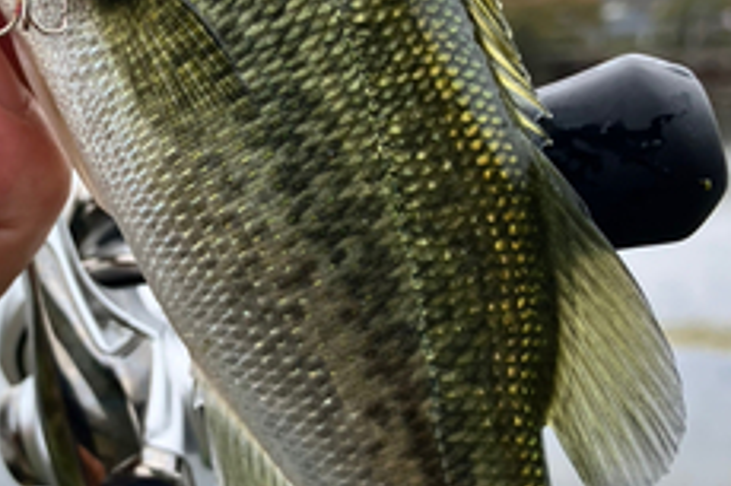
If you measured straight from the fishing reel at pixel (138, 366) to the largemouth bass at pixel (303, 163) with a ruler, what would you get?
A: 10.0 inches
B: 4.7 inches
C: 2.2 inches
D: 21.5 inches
B: 4.7 inches
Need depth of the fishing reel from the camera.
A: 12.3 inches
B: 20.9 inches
A: 12.3 inches
